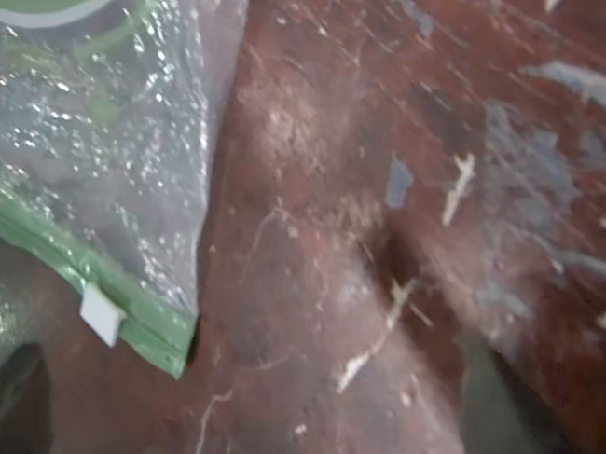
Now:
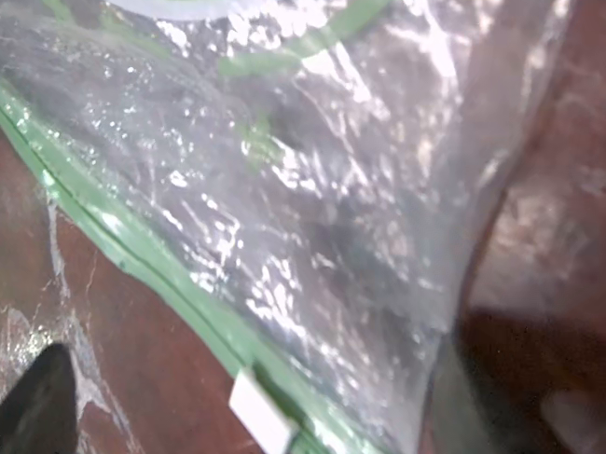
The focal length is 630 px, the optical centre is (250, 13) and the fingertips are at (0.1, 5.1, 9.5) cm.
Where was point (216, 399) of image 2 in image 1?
[70, 315]
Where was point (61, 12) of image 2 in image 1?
out of view
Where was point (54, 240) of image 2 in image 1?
out of view
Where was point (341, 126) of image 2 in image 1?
[149, 83]
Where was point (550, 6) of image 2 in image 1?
out of view
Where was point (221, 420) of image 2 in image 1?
[75, 337]
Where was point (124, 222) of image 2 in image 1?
[10, 201]
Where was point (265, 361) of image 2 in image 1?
[104, 272]
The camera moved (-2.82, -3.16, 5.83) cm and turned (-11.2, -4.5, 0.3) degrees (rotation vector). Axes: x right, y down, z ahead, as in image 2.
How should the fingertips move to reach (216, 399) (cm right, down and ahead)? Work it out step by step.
Same point in image 1: (70, 315)
Lens distortion: small
With the camera's turn undone = (70, 315) rotated by (11.2, 4.5, -0.3) degrees = (134, 172)
Shift in y = 172 - 399 = -227 px
Pixels from centre = 172 - 13 = 159 px
Depth = (focal length · move down - pixels from centre · move ahead) / shift = (630 · (-3.16) - 159 · 5.83) / (-227) = (-1990.8 - 926.97) / (-227) = -2917.77 / (-227) = 12.9 cm
Right of the camera ≈ -0.7 cm
Down from the camera ≈ 7.4 cm
From the fingertips = (right, down, depth) - fingertips = (-0.7, 7.4, 12.9) - (0.1, 5.1, 9.5) = (-0.8, 2.3, 3.4) cm
Between the fingers? no
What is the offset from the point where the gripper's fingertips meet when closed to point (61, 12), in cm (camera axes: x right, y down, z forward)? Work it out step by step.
Same point in image 1: out of view, so can't triangulate
Estimated depth ≈ 15.7 cm
Right of the camera = (x - centre x) · depth / focal length = (61 - 250) · 15.7 / 630 = -4.7 cm
Down from the camera = (y - centre y) · depth / focal length = (12 - 13) · 15.7 / 630 = 0.0 cm
From the fingertips = (right, down, depth) - fingertips = (-4.7, 0.0, 15.7) - (0.1, 5.1, 9.5) = (-4.8, -5.1, 6.2) cm
Between the fingers? no
